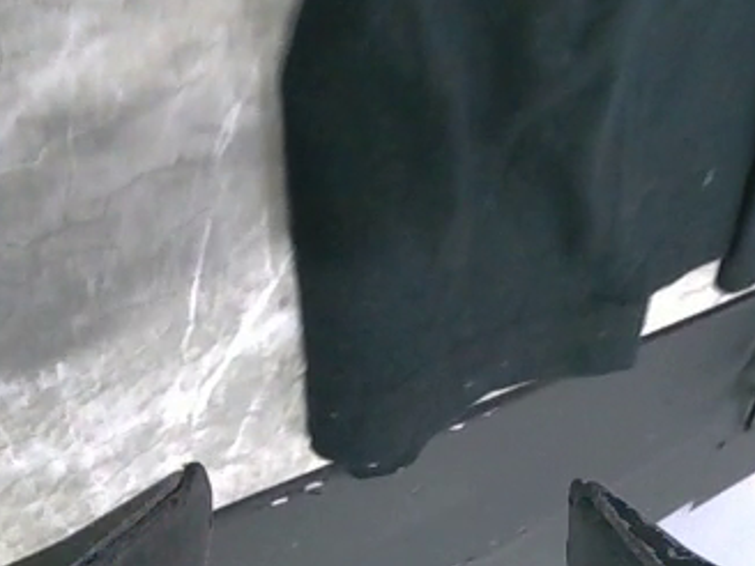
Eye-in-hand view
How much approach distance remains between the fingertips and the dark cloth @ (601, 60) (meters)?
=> 0.116
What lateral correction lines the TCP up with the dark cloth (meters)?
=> right by 0.047
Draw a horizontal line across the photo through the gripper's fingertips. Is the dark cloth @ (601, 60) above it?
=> yes
